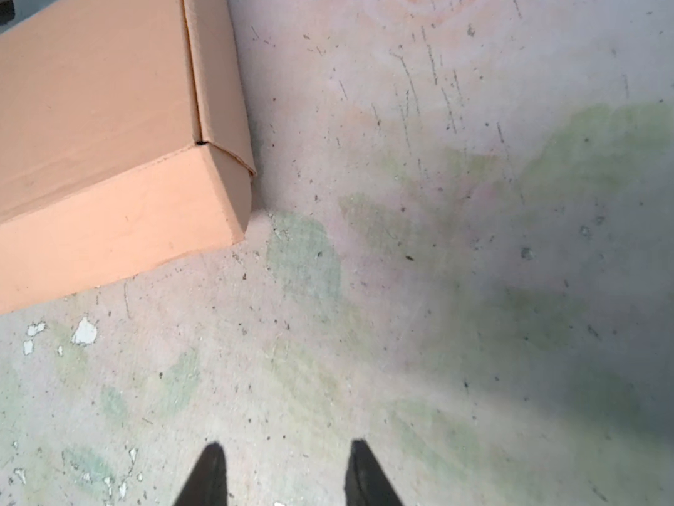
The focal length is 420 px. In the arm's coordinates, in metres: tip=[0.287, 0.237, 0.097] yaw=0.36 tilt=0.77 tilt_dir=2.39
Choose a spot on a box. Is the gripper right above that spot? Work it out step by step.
Box: pixel (104, 148)
Spot straight below the gripper: (359, 398)
Offset right in the picture ≈ -0.093 m
Offset up in the picture ≈ 0.095 m
Picture right, in the arm's axes = (cos(yaw), sin(yaw)) = (cos(0.36), sin(0.36)) = (0.936, 0.352)
Picture up, in the arm's axes = (-sin(yaw), cos(yaw)) = (-0.352, 0.936)
Move = offset right × picture right + offset up × picture up = -0.093 × (0.936, 0.352) + 0.095 × (-0.352, 0.936) = (-0.120, 0.056) m
Goal = tip + move = (0.287, 0.237) + (-0.120, 0.056) = (0.167, 0.293) m
Distance to move = √((-0.120)² + 0.056²) = 0.132 m
Lined up (within 0.02 m)? 0.132 ≥ 0.02, so no
